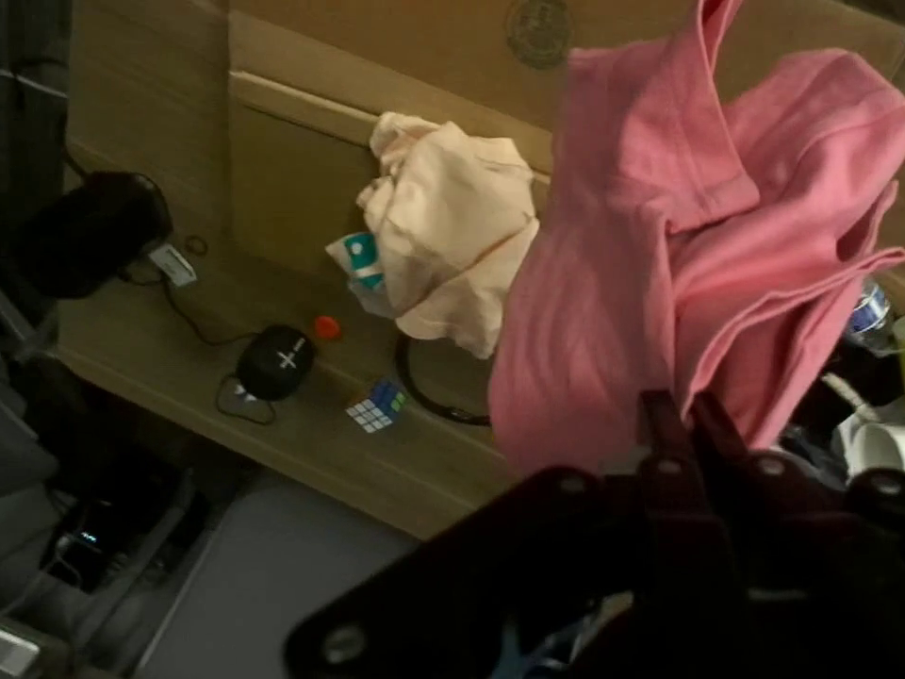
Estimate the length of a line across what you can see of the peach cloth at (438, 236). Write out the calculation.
Actual size: about 16.3 cm
Edge pixels: (411, 336), (467, 135)
Apparent size = sqrt((467 - 411)^2 + (336 - 135)^2) = 209 px
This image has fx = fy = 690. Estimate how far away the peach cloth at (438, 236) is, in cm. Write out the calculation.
Depth = focal length * actual size / apparent size = 690 * 16.3 / 209 = 53.8 cm
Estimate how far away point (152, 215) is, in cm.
97.1
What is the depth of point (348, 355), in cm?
109.4
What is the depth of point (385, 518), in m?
1.355
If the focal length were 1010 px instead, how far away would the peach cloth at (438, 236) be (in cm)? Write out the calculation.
Depth = focal length * actual size / apparent size = 1010 * 16.3 / 209 = 78.8 cm
